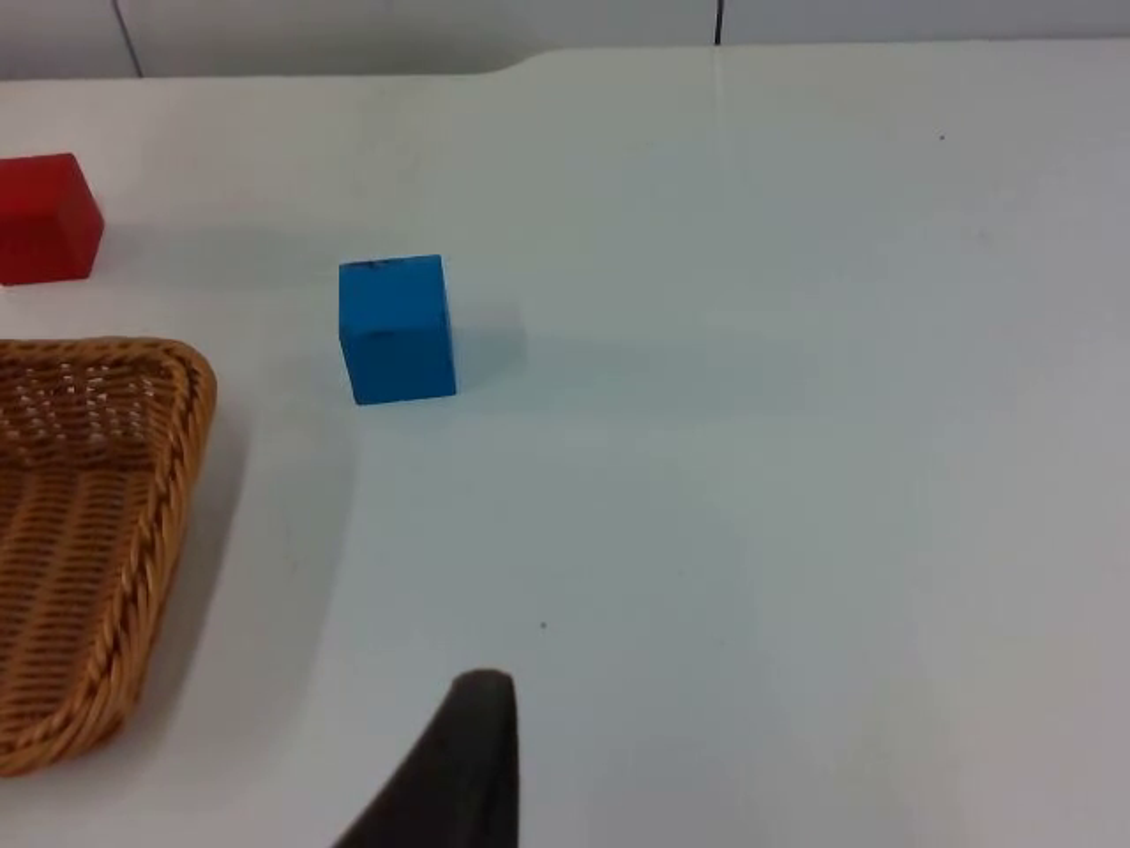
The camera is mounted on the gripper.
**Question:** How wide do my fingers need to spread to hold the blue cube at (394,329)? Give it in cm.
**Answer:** approximately 5.1 cm

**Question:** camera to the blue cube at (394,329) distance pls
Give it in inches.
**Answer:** approximately 19.3 in

